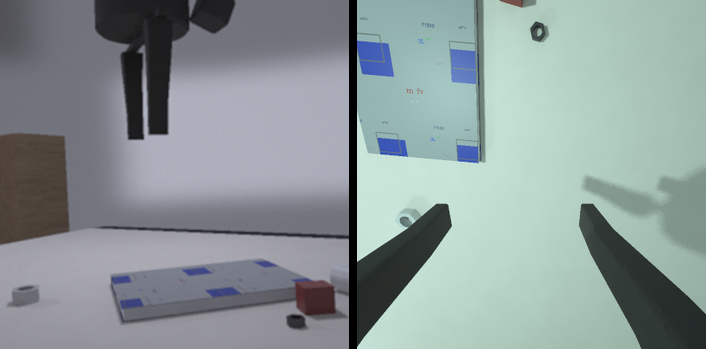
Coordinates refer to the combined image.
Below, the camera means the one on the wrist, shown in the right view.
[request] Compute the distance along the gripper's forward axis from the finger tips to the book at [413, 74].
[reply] 18.0 cm from the fingertips.
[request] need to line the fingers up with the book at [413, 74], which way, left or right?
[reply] Left, no doubt.
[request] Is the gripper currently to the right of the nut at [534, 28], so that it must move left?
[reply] no
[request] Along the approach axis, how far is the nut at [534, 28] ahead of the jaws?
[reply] About 18.2 cm.
